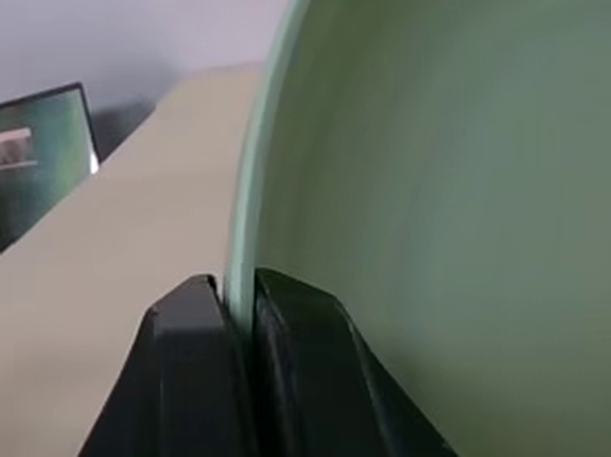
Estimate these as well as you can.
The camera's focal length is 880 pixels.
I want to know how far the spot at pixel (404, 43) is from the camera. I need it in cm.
12.6 cm
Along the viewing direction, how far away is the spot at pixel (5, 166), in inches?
41.7 in
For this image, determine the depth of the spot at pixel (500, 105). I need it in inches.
5.4 in
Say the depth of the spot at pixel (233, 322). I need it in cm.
8.6 cm
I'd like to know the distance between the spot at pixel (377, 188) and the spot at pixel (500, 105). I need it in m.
0.026 m
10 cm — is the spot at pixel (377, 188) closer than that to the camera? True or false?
false
